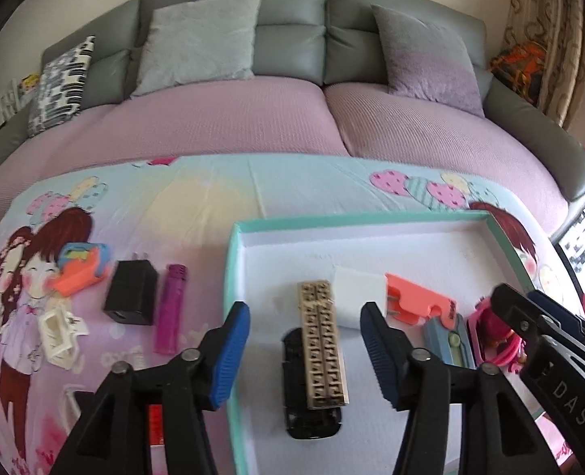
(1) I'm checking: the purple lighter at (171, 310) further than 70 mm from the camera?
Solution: yes
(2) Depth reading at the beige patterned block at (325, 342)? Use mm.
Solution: 131
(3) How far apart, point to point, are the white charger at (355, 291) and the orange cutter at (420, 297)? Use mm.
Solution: 55
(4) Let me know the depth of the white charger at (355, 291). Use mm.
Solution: 168
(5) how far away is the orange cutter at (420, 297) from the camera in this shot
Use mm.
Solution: 170
